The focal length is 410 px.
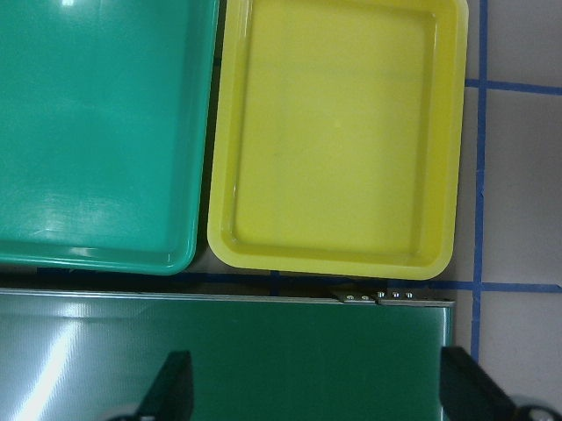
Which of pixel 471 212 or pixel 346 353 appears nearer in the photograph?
pixel 346 353

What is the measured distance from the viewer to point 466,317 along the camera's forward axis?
1.545 ft

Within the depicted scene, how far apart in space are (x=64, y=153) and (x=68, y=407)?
9.76 inches

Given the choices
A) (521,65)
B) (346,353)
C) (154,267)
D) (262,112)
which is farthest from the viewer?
(521,65)

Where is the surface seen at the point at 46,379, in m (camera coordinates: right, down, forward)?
(-0.210, 0.151, 0.362)

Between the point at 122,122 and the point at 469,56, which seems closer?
the point at 122,122

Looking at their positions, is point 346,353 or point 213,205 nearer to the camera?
point 346,353

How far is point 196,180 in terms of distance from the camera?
420 millimetres

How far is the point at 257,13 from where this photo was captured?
451 mm

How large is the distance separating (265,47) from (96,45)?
0.591 feet

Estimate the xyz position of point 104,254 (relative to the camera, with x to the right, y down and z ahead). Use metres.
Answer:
(-0.184, 0.046, 0.421)

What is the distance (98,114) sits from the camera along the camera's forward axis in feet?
1.42

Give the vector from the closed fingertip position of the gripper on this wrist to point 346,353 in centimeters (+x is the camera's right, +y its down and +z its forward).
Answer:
(4.9, 7.8, 22.8)

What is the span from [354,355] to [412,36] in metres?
0.36

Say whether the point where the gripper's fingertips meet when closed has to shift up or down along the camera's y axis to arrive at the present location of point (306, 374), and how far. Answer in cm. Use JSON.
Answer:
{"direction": "down", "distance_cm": 9.6}

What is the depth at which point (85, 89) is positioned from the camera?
0.43 metres

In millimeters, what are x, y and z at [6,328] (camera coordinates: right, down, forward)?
(-244, 104, 359)

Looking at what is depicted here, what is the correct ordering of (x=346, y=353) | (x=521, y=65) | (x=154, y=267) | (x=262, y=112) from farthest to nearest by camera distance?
1. (x=521, y=65)
2. (x=262, y=112)
3. (x=154, y=267)
4. (x=346, y=353)

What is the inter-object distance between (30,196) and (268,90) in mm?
274

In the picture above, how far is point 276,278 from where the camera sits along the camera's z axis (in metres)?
0.45

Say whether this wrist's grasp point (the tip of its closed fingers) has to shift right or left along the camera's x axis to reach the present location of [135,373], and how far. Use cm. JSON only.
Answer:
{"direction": "left", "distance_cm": 14.5}

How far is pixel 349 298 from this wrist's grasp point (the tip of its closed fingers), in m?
0.24

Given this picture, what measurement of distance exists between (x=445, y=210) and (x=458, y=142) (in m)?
0.08

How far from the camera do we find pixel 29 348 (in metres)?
0.36

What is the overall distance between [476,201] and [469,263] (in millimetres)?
73

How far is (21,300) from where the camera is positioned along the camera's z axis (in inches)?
14.20

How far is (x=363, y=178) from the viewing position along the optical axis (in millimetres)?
461
